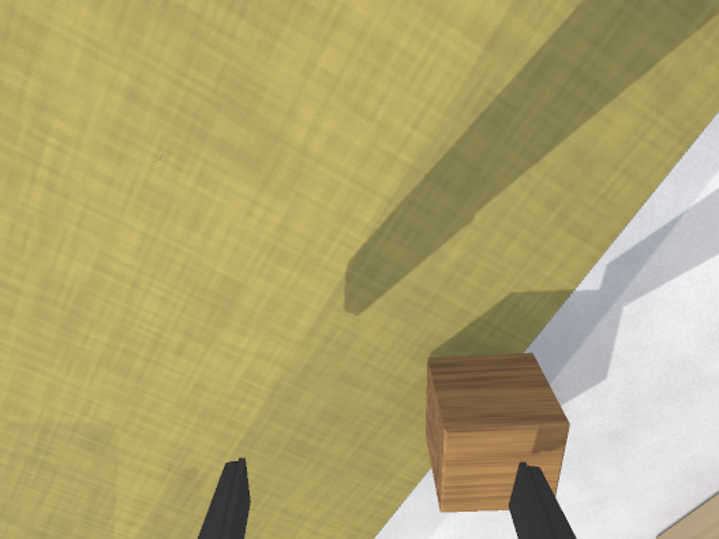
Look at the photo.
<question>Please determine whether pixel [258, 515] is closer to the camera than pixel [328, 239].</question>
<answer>No</answer>
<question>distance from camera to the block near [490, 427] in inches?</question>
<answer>About 5.6 inches</answer>
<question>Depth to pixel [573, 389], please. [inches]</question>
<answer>About 7.0 inches</answer>
